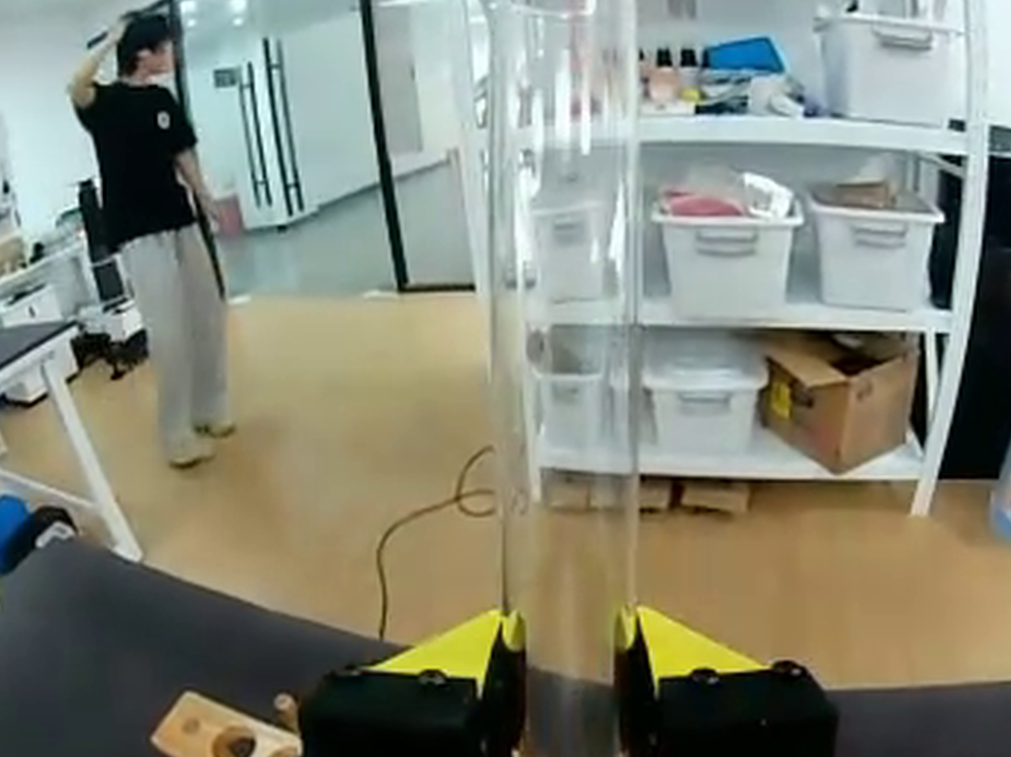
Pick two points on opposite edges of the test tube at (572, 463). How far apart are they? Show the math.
Actual size ≈ 2.1 cm
Opposite edges: (498, 463), (635, 463)
Apparent size = 635 - 498 = 137 px
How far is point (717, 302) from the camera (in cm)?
127.4
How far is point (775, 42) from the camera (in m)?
1.480
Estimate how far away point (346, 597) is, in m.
1.433
